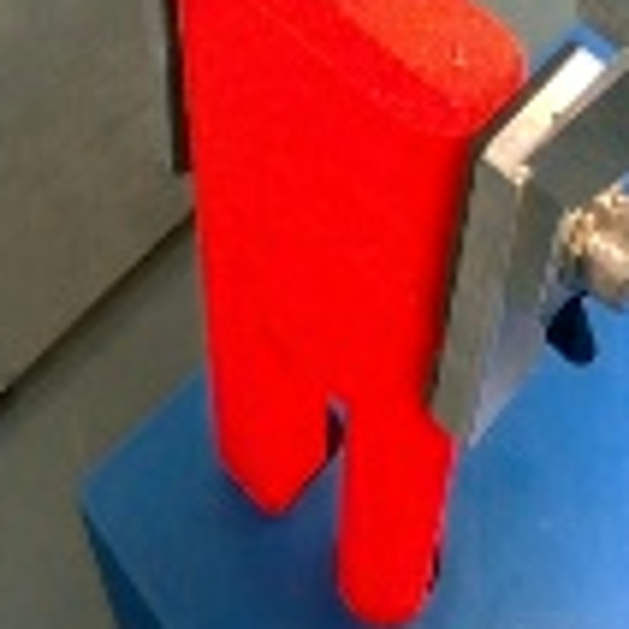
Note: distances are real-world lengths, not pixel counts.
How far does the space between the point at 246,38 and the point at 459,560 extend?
10.7 cm

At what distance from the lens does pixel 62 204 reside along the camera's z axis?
29.1 centimetres

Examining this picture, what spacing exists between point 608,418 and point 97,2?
0.605 feet

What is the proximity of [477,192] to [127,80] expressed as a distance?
0.698 ft

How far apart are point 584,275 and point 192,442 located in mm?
123

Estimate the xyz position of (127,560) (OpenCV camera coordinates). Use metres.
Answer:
(-0.041, 0.041, 0.202)

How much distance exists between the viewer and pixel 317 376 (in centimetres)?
15.1

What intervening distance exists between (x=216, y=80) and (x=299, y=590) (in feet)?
0.306

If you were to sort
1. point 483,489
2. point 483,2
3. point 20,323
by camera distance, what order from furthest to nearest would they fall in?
point 483,2 → point 20,323 → point 483,489

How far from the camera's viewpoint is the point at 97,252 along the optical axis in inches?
11.68

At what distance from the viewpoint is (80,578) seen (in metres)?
0.256

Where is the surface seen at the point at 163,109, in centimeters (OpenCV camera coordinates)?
(-2.4, -2.4, 14.8)

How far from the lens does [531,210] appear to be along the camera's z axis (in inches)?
4.27

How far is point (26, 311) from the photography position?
0.284 metres

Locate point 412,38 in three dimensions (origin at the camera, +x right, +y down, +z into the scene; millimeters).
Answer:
(12, -25, 118)

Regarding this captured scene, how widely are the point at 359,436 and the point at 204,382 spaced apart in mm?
83

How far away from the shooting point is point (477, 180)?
111mm

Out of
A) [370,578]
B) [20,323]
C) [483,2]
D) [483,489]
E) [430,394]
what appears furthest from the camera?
[483,2]

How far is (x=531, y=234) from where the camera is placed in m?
0.111

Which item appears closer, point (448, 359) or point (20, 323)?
point (448, 359)

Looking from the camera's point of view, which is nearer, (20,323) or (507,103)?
(507,103)

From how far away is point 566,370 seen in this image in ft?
0.738

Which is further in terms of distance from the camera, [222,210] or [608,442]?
[608,442]
